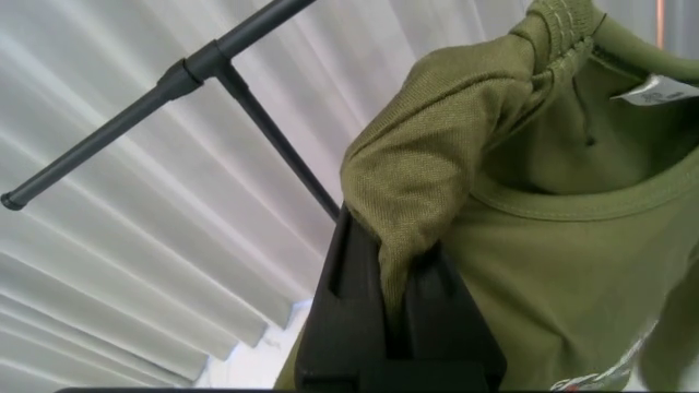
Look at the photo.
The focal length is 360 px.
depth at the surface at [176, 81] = 421 millimetres
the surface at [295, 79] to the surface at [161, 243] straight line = 701 millimetres
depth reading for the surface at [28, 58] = 828 millimetres
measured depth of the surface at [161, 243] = 1172 millimetres
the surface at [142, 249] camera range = 1181 millimetres
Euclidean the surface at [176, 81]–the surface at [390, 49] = 765 millimetres
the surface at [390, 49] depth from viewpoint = 1041 millimetres
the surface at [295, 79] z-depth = 1038 millimetres
